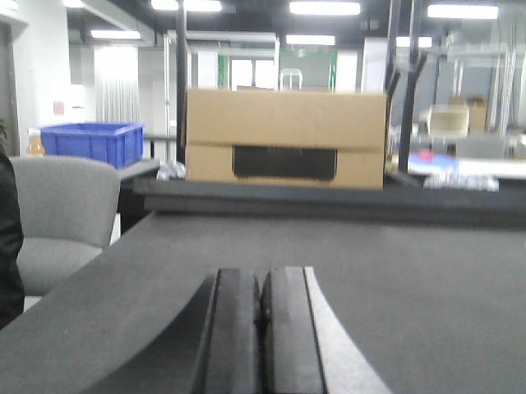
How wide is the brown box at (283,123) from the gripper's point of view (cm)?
Approximately 21.7 centimetres.

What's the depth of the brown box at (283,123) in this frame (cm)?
Approximately 94.0 centimetres.

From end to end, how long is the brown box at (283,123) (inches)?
Approximately 18.1 inches.

